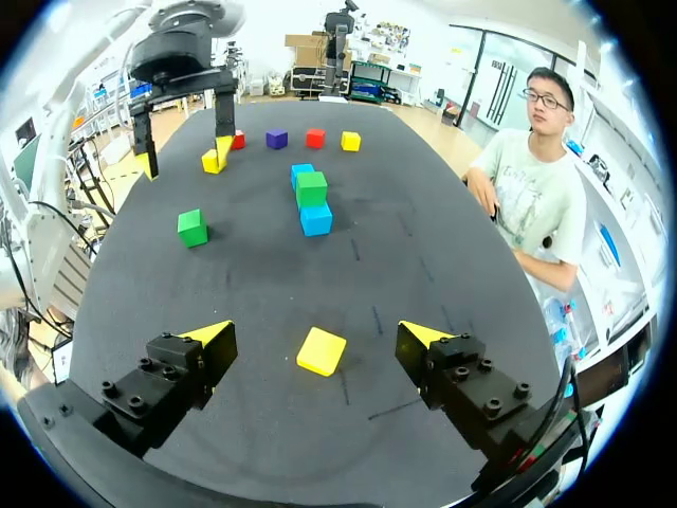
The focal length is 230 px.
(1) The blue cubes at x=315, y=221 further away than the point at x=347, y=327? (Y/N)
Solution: Y
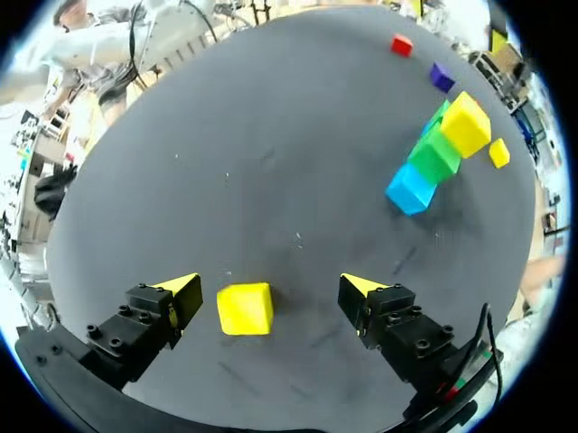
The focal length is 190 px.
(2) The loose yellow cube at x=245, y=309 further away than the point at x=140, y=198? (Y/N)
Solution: N
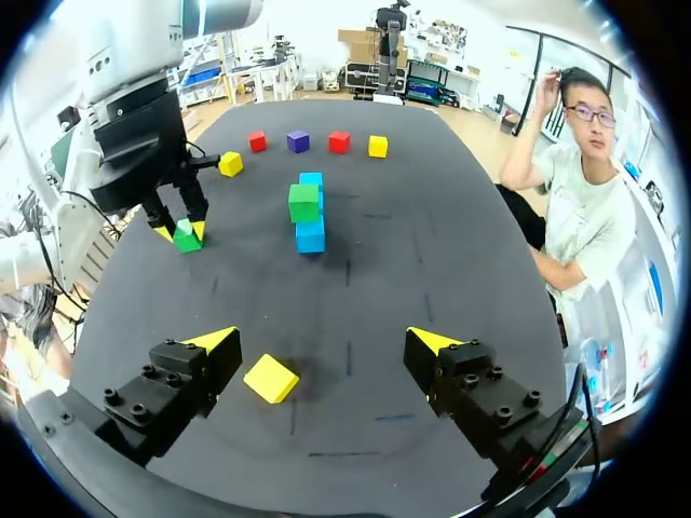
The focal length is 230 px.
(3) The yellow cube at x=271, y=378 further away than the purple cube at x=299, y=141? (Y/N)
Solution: N
